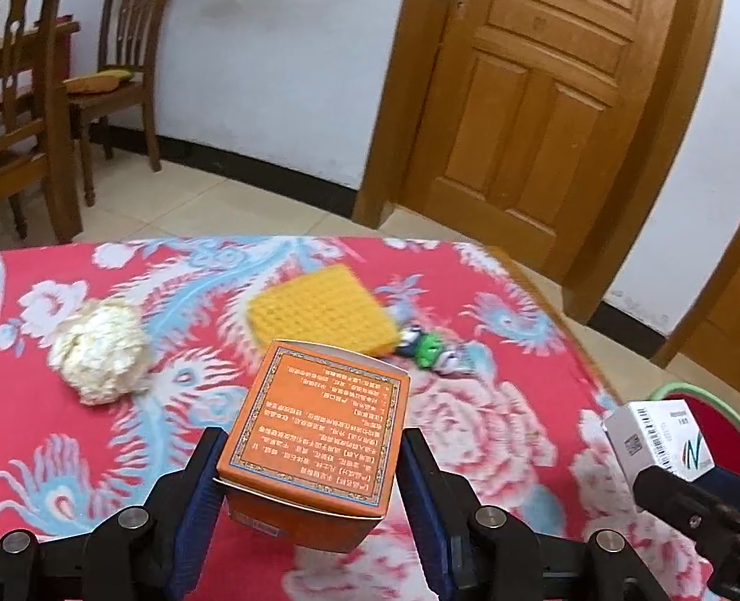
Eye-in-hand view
Find a small green toy and give the pixel.
=> (x=426, y=349)
i need the depth for the surface at (x=274, y=187)
Answer in cm. Number only.
=> 161.0
Can you tell me whether the surface at (x=552, y=125) or the orange box seen at (x=319, y=436) is closer to the camera?
=> orange box seen at (x=319, y=436)
The surface at (x=270, y=196) is how far from the surface at (x=140, y=121) (cm)? Number only.
=> 77.9
Where in the image can you see a crumpled paper ball?
=> (x=101, y=352)
Point to a wooden door.
=> (x=547, y=74)
